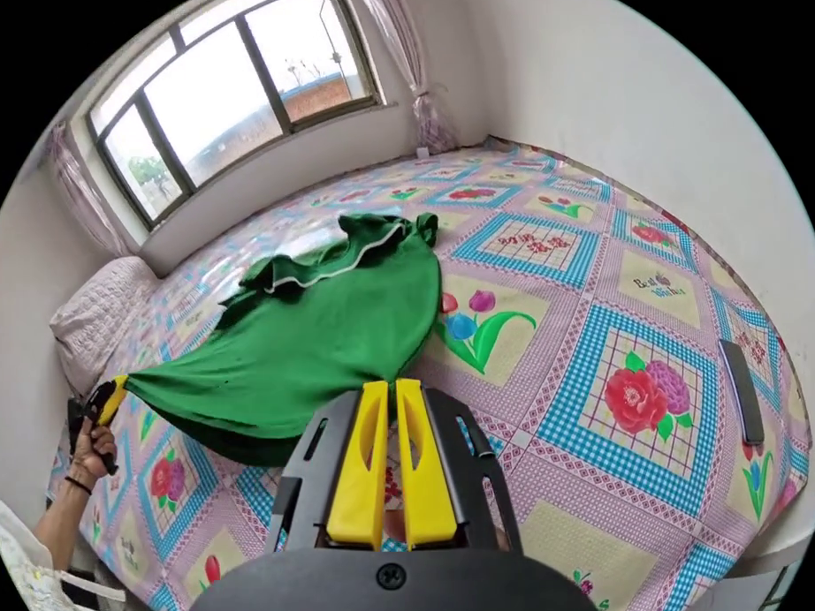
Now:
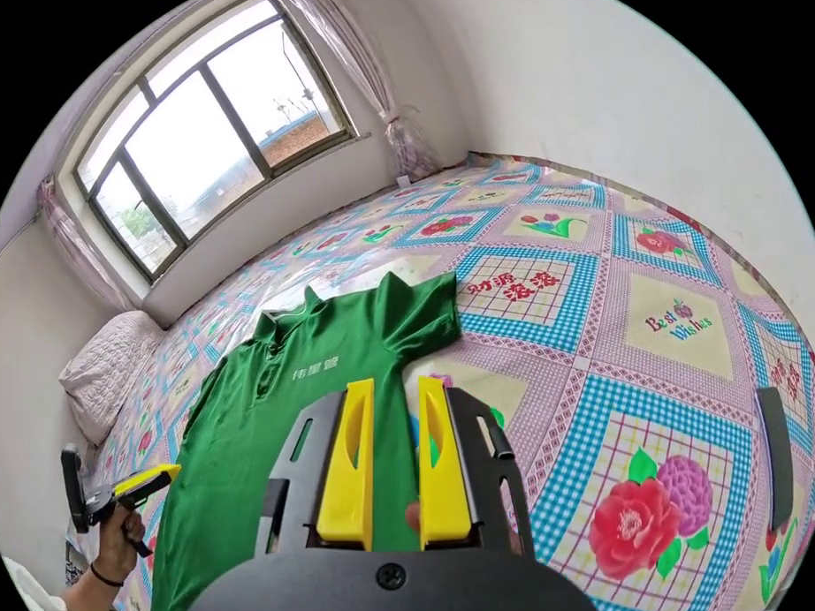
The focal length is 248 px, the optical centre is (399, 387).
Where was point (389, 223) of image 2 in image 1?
[415, 186]
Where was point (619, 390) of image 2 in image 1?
[614, 315]
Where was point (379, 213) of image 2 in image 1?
[401, 177]
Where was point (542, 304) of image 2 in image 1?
[557, 257]
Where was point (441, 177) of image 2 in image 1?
[460, 154]
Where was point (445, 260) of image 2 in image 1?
[475, 218]
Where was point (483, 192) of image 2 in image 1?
[503, 173]
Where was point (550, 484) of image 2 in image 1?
[573, 363]
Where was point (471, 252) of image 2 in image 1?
[498, 216]
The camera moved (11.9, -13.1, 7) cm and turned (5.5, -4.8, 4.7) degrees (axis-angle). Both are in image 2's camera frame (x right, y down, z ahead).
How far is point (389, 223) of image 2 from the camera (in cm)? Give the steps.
Same point in image 1: (415, 186)
Lens distortion: too large to triangulate
Estimated depth ≈ 90.8 cm
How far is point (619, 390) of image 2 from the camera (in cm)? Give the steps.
Same point in image 1: (614, 315)
Lens distortion: too large to triangulate
Estimated depth ≈ 24.0 cm
